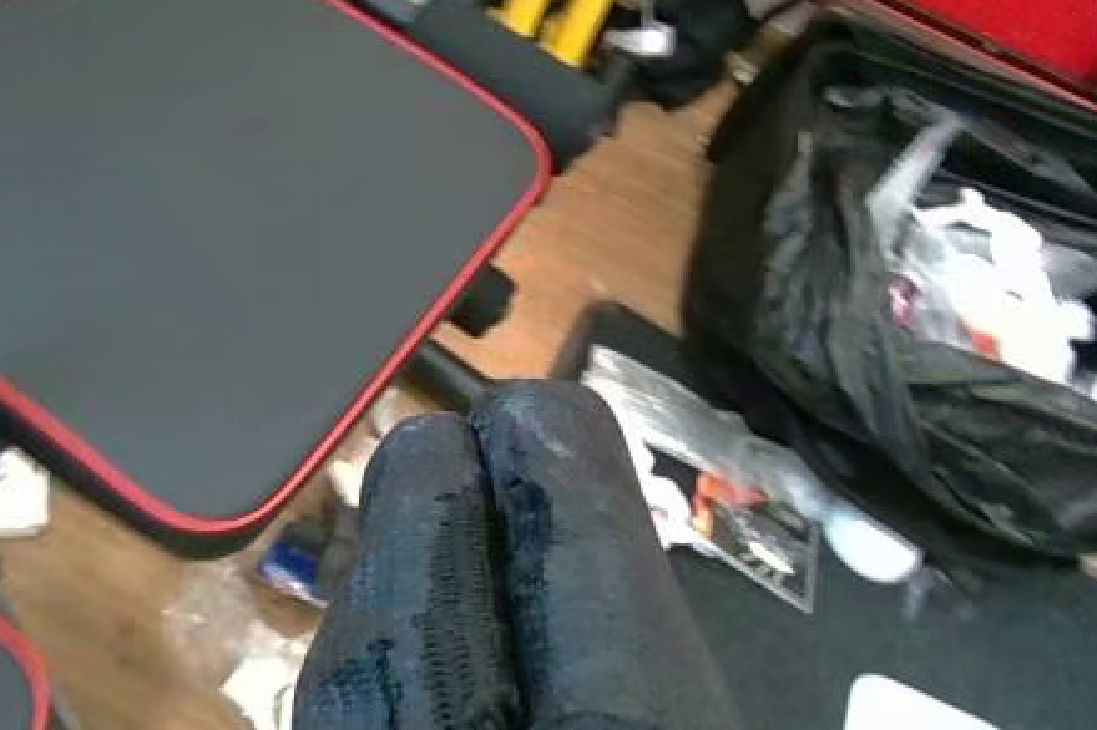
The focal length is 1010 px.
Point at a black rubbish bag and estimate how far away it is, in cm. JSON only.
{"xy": [988, 459], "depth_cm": 87.0}
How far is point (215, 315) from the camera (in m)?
0.425
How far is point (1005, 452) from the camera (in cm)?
87.3
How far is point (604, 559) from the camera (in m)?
0.067
